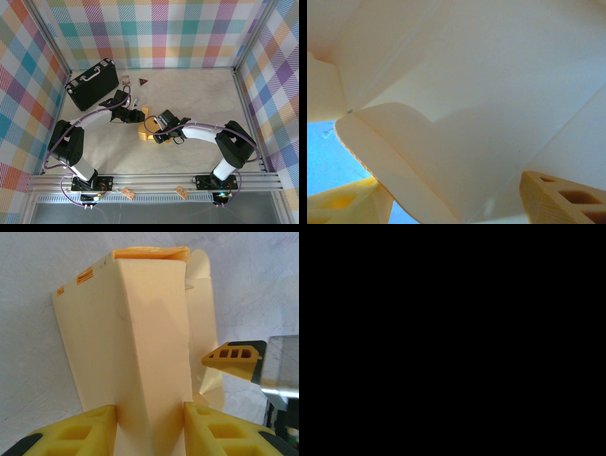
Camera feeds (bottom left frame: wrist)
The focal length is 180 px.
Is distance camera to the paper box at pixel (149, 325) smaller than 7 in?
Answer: yep
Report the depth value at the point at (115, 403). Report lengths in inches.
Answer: About 4 in from the camera.
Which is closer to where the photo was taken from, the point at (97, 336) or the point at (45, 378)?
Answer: The point at (97, 336).
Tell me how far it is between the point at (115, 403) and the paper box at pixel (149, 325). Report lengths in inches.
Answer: I'd say 2 in.
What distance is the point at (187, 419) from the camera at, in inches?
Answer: The camera is 3 in from the point at (187, 419).
